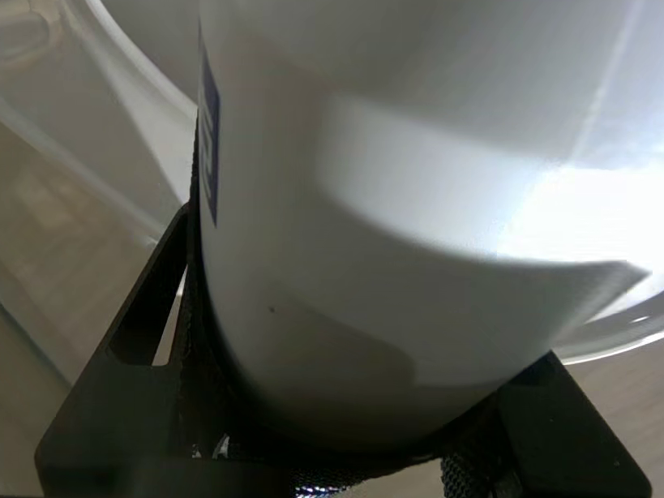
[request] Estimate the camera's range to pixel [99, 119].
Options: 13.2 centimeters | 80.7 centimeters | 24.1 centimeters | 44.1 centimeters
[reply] 24.1 centimeters
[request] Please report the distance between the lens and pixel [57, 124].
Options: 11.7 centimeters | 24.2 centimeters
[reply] 24.2 centimeters
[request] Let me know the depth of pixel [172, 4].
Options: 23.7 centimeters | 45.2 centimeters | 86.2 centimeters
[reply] 23.7 centimeters
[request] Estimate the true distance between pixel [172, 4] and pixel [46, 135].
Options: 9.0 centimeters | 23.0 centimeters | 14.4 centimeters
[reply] 9.0 centimeters
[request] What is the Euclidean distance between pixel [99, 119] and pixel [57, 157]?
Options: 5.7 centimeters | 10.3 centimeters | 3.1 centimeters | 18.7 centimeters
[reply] 3.1 centimeters
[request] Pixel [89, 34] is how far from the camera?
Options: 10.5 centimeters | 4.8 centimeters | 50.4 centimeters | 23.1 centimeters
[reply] 23.1 centimeters
